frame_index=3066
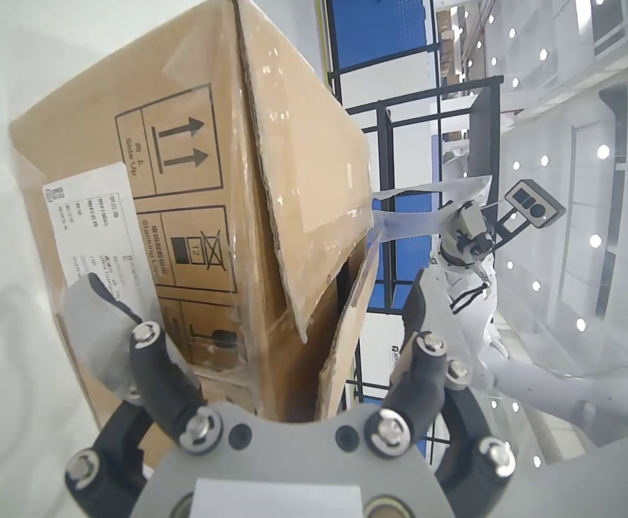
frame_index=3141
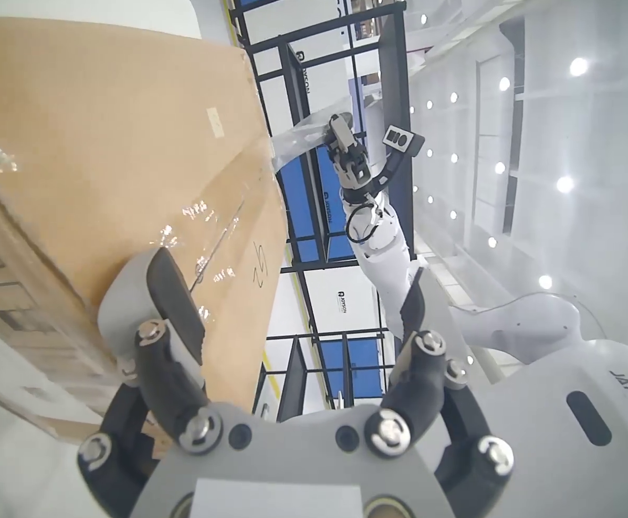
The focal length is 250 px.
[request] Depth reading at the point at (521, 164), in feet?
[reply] 15
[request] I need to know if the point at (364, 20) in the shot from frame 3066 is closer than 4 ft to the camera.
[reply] No.
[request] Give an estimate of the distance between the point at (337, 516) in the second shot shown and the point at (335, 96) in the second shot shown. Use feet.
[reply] 10
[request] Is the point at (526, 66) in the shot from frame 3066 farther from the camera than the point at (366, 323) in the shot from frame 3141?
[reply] Yes.
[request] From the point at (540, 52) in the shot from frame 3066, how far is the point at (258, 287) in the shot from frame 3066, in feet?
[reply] 22
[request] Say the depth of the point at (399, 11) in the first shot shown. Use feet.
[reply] 8
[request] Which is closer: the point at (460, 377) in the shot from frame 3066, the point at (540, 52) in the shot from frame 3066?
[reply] point at (460, 377) in the shot from frame 3066
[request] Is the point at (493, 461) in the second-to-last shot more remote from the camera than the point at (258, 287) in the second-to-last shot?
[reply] No.
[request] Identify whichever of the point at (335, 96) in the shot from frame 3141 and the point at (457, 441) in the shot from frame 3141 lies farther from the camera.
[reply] point at (335, 96) in the shot from frame 3141
